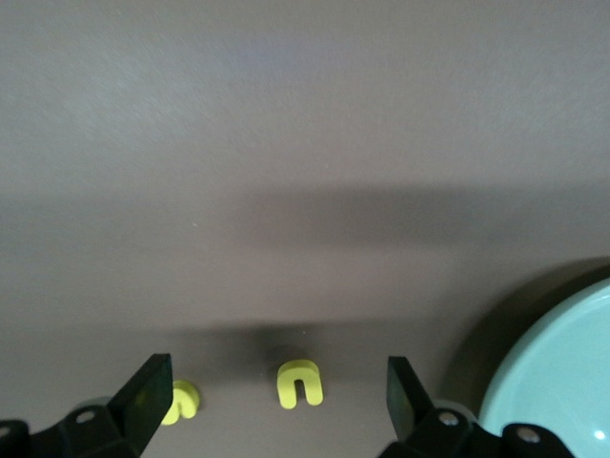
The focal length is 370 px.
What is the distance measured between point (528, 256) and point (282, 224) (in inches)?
5.08

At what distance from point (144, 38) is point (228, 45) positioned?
0.127ft

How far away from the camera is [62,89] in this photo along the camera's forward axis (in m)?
0.173

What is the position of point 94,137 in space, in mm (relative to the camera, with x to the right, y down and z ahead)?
(-103, -45, 177)

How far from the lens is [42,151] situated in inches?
7.00

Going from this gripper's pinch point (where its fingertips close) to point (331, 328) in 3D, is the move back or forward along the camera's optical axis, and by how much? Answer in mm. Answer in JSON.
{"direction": "forward", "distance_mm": 34}

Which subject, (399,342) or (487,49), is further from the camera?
(399,342)

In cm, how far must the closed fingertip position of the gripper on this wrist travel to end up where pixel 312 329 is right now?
3.7

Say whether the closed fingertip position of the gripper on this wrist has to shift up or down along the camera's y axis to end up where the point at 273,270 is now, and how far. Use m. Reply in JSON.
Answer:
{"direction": "up", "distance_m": 0.039}

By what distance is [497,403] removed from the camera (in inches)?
7.12

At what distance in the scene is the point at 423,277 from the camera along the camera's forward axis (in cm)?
19.3

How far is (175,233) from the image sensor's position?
7.35 inches

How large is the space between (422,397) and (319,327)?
8.6cm

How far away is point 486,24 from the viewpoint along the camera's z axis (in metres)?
0.170

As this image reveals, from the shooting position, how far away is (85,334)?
19.6 centimetres

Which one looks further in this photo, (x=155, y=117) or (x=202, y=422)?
(x=202, y=422)

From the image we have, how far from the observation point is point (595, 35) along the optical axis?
172 millimetres

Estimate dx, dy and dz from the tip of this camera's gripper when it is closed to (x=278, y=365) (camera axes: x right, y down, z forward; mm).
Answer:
(-5, 14, 38)

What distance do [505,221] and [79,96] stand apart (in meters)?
0.218

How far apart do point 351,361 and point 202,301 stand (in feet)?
0.284

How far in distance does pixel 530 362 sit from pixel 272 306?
14.0cm

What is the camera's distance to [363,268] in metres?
0.192

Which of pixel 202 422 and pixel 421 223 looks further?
pixel 202 422

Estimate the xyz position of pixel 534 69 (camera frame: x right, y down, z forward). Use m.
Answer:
(0.108, -0.077, 0.174)

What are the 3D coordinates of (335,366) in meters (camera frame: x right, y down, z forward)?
(0.015, 0.075, 0.202)
